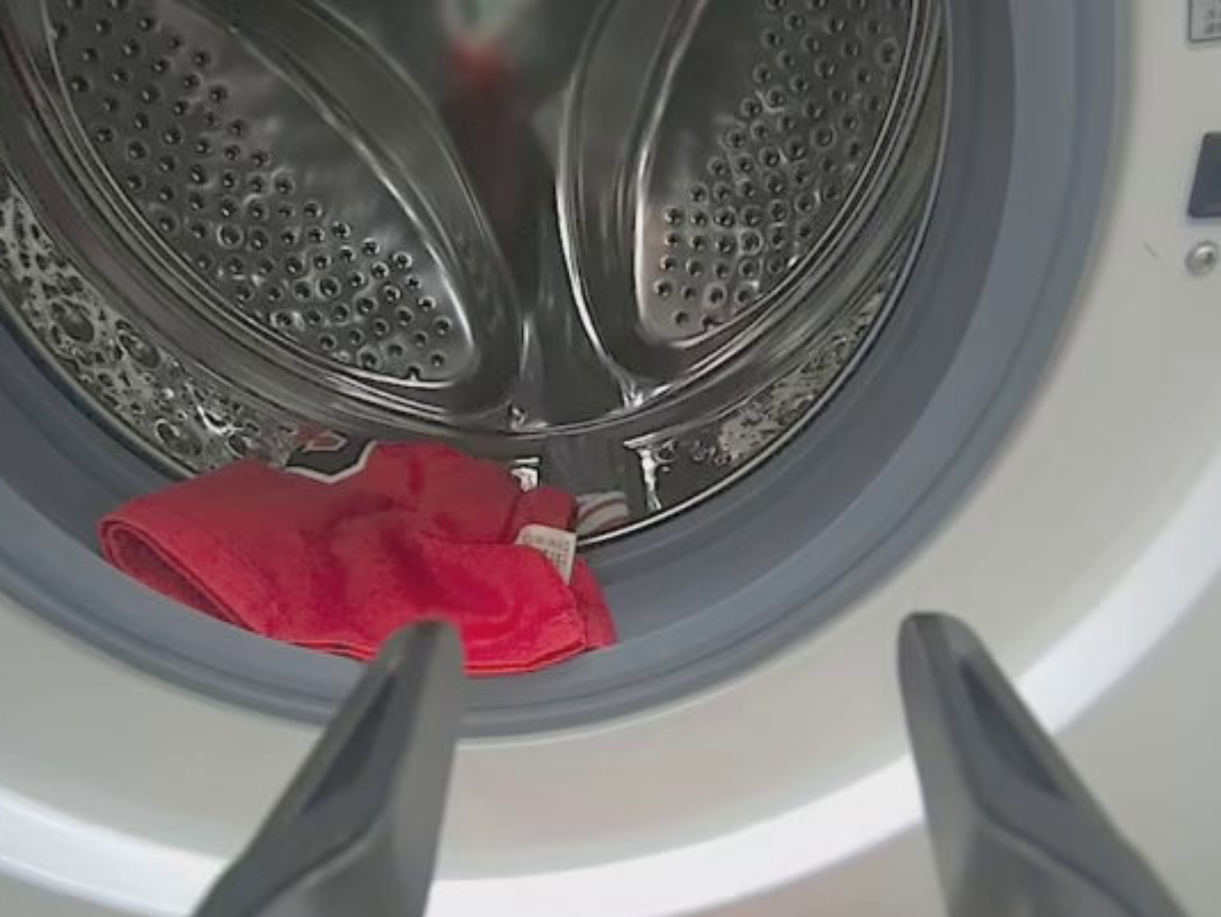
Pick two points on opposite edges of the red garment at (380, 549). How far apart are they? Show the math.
Real span ≈ 13.3 cm
Opposite edges: (112, 514), (593, 577)
Span in pixels = √((593 - 112)² + (577 - 514)²) = 485 px
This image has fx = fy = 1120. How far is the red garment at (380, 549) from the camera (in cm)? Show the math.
Depth = focal length × real span / span in pixels = 1120 × 13.3 / 485 = 30.7 cm
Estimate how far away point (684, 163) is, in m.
0.575
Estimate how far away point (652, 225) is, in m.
0.588
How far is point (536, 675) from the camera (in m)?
0.318
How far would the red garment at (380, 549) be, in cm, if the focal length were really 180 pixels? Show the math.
Depth = focal length × real span / span in pixels = 180 × 13.3 / 485 = 4.9 cm
